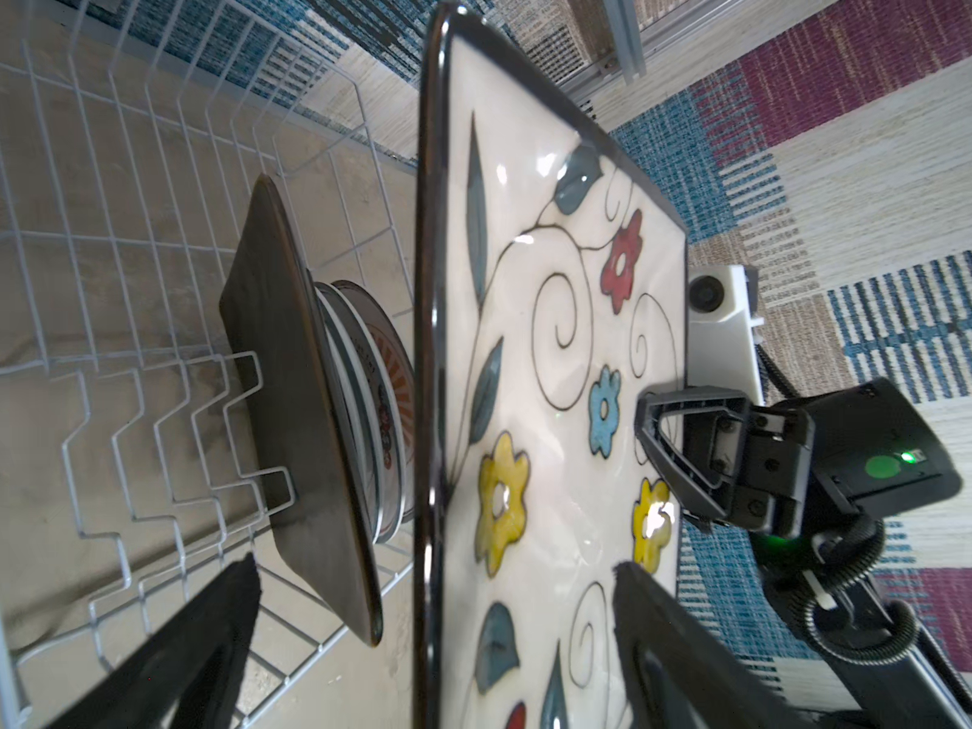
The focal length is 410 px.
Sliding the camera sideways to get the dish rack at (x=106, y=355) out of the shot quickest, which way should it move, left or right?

right

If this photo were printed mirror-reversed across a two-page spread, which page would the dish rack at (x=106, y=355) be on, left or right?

right

